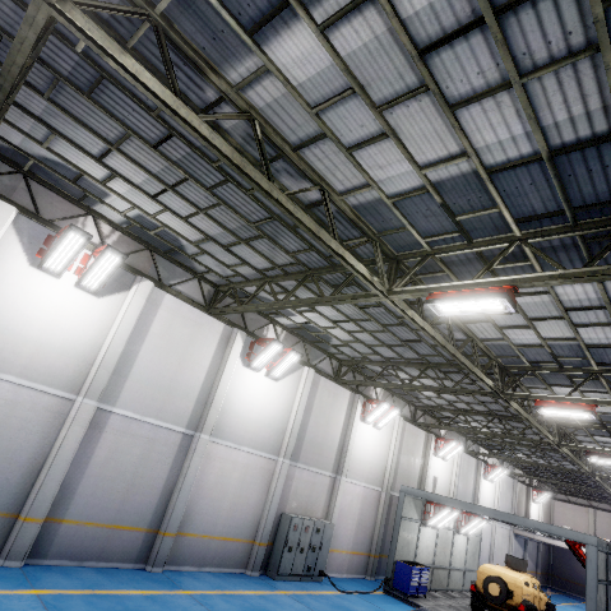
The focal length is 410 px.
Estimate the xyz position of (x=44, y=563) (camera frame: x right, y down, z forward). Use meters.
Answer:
(-6.76, 6.68, 10.86)

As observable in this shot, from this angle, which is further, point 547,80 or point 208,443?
point 208,443

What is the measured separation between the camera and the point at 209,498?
14.4 m

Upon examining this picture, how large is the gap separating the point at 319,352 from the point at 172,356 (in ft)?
23.7

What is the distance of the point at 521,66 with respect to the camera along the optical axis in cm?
504

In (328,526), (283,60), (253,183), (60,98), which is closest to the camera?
(283,60)

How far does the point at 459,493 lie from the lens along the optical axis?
1096 inches

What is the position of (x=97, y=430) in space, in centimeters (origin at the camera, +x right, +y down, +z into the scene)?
(-596, 359, 1196)

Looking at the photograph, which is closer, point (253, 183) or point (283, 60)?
point (283, 60)

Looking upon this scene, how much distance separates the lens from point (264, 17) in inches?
212

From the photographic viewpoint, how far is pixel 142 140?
849 centimetres

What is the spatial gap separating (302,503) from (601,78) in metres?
17.2

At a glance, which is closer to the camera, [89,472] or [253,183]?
[253,183]

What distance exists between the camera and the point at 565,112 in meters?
5.42

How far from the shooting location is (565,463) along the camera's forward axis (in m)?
28.6

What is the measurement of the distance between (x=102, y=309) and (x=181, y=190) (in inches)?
188

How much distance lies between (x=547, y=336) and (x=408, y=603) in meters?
13.4

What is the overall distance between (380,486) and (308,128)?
19.5 metres

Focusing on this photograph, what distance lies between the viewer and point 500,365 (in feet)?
46.5

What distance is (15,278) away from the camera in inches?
426

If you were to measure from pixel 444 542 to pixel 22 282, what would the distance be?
22.9m

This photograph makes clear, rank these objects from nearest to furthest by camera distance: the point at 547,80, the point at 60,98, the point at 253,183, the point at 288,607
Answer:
the point at 547,80 < the point at 253,183 < the point at 60,98 < the point at 288,607

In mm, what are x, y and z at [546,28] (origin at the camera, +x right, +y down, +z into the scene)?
(2775, -3183, 4578)
